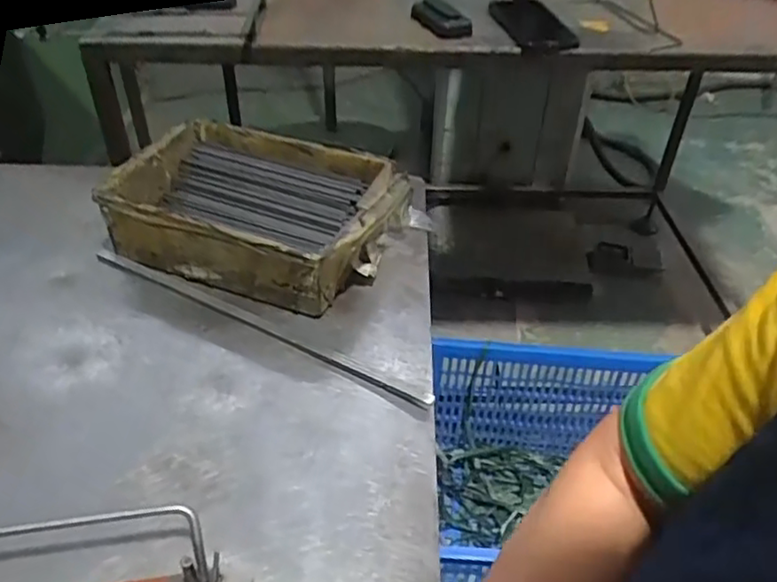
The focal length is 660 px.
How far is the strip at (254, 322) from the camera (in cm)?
58.8
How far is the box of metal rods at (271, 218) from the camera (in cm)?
65.6
